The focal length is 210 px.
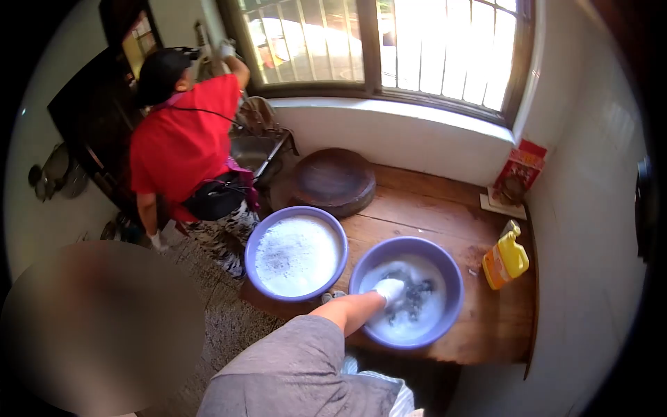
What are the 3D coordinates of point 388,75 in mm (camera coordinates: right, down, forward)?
(318, -703, 930)

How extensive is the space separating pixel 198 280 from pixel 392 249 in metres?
1.62

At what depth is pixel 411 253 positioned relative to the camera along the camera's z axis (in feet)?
2.16

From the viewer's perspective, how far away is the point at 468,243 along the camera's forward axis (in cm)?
74.3

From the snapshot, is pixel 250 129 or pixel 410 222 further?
pixel 250 129

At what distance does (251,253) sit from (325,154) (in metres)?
0.62

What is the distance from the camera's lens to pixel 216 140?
0.65 m

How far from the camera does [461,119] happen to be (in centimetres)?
80.7

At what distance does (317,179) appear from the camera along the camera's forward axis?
961mm

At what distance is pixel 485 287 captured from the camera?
2.036 feet

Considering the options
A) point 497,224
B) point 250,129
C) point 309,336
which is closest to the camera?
point 309,336

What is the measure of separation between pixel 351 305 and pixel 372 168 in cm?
69.4

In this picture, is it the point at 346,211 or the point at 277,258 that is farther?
the point at 346,211

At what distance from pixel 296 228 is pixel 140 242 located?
2.15 metres

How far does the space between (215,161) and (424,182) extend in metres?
0.91

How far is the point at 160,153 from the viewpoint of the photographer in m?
0.51

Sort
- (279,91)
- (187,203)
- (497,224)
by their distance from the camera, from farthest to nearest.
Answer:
(279,91) → (497,224) → (187,203)

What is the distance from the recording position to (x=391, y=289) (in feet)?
1.80

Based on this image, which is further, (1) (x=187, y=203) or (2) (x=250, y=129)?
(2) (x=250, y=129)

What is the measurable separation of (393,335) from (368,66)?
3.404ft

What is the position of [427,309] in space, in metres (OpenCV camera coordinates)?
(0.323, 0.325, 0.585)

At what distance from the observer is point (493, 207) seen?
81.1cm

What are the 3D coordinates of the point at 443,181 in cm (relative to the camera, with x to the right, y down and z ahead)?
(56.8, -13.5, 93.4)
